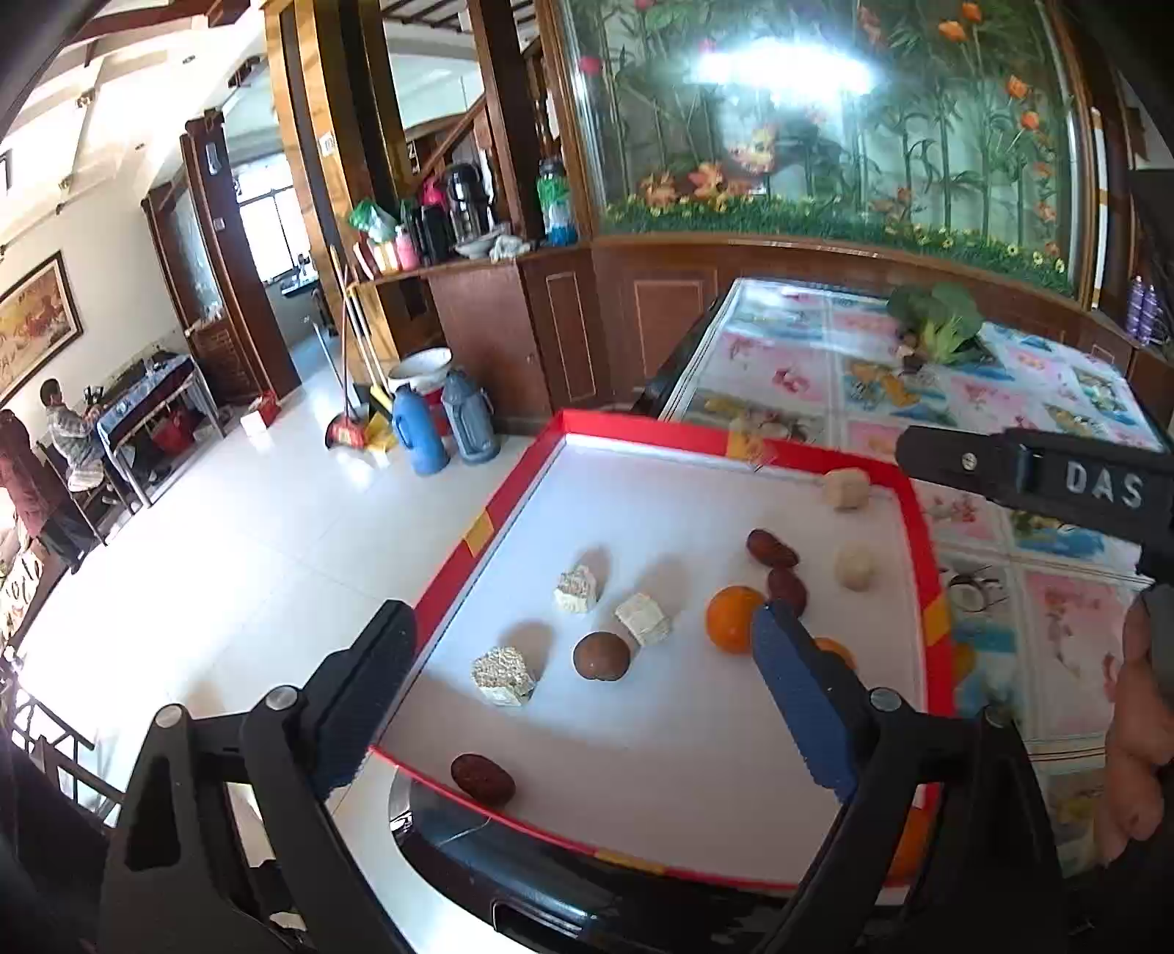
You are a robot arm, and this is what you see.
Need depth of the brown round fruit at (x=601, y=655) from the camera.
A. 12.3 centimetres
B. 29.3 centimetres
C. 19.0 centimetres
C. 19.0 centimetres
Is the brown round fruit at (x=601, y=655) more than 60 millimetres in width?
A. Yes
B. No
B. No
